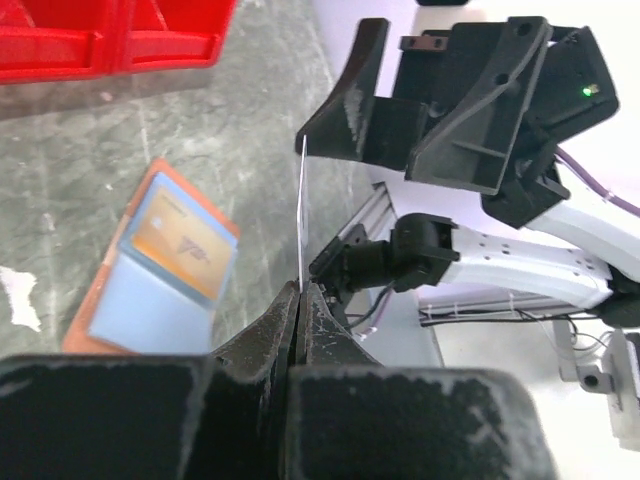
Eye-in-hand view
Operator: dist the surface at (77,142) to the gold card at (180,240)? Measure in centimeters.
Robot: 9.4 cm
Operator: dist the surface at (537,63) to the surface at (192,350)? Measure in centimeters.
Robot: 29.4 cm
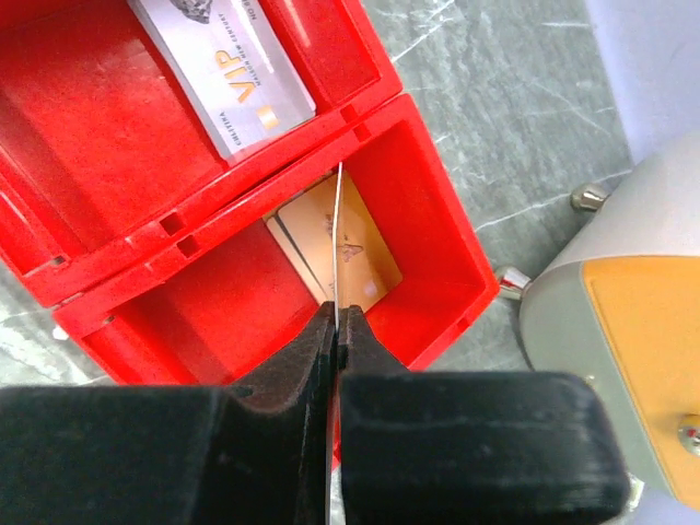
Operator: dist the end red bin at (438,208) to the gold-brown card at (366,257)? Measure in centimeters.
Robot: 7.0 cm
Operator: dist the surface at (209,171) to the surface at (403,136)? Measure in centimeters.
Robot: 10.6 cm
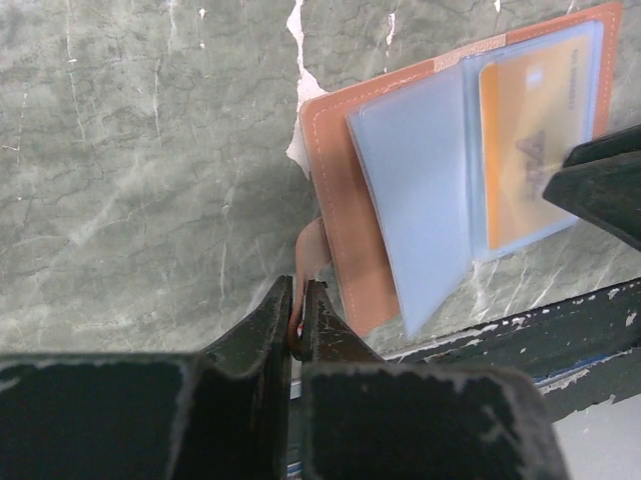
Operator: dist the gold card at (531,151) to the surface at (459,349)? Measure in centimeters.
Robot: 11.9 cm
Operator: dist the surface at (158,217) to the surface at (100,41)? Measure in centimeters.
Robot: 5.9 cm
